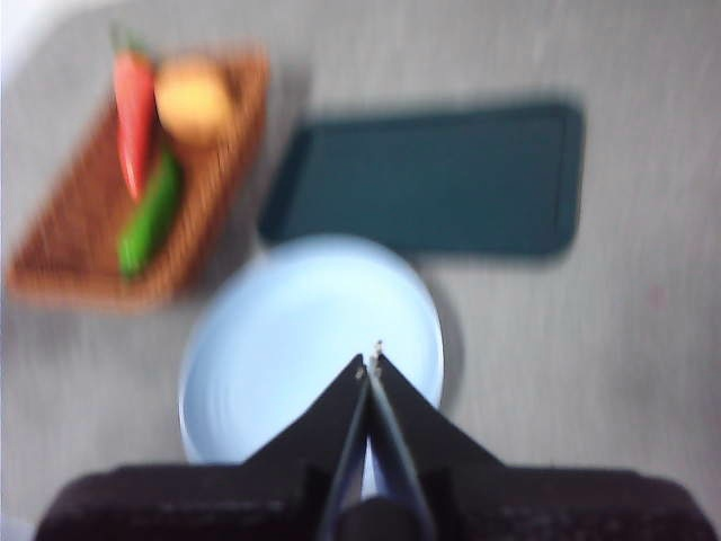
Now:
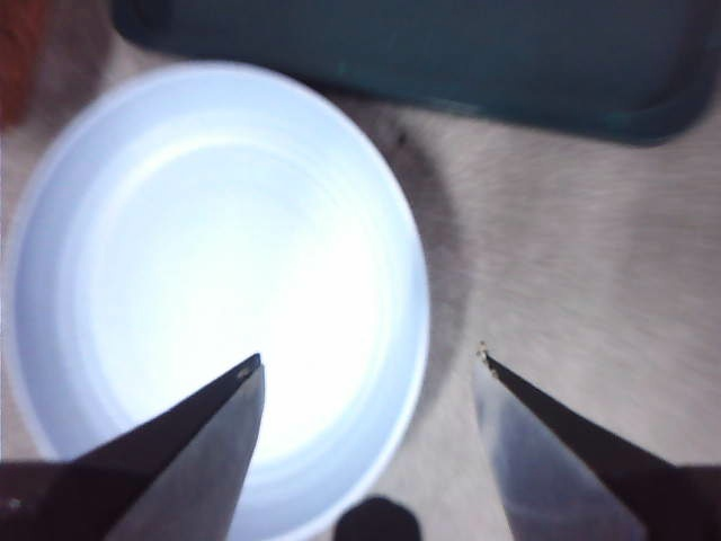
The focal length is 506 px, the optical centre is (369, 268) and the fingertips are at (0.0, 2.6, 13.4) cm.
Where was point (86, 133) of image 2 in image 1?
[243, 290]
